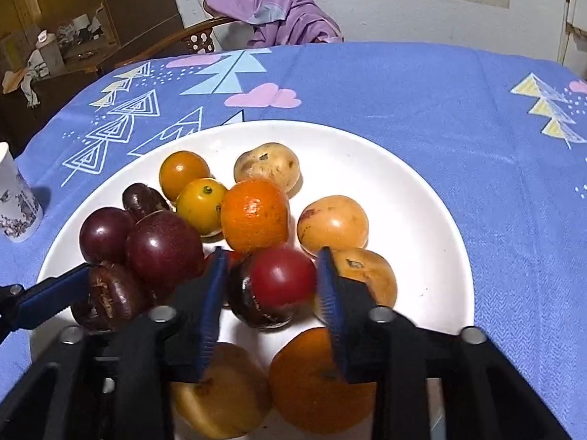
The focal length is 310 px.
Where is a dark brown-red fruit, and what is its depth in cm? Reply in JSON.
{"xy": [163, 248], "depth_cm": 13.6}
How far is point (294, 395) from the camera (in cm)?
9.6
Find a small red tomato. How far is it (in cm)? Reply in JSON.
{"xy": [281, 273], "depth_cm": 11.2}
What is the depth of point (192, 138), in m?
0.243
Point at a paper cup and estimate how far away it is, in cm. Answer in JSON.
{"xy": [14, 218], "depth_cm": 21.9}
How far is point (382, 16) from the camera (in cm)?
102.3
